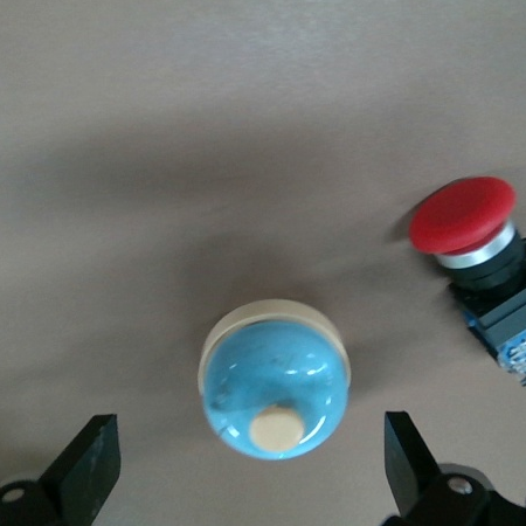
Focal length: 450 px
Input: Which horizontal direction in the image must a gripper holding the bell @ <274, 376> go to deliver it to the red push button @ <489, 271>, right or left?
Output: Right
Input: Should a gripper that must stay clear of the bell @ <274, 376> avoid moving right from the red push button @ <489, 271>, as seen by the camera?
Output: No
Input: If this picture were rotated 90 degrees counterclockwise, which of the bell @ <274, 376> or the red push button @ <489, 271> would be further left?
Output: The red push button
